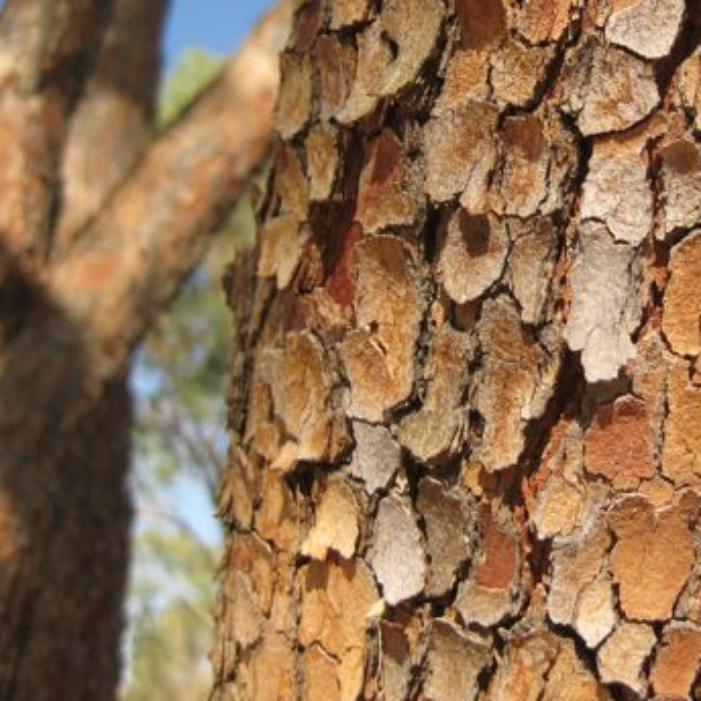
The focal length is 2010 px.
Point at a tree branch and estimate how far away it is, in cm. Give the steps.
Position in the image: (172, 200)
Endpoints: (86, 327), (290, 9)
Size in pixels = √((290 - 86)² + (327 - 9)²) = 378 px
Physical size ≈ 25.4 cm
Depth = focal length × physical size / size in pixels = 2010 × 25.4 / 378 = 135.1 cm
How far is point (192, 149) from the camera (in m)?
1.363
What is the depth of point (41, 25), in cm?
132.1
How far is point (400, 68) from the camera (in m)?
0.625
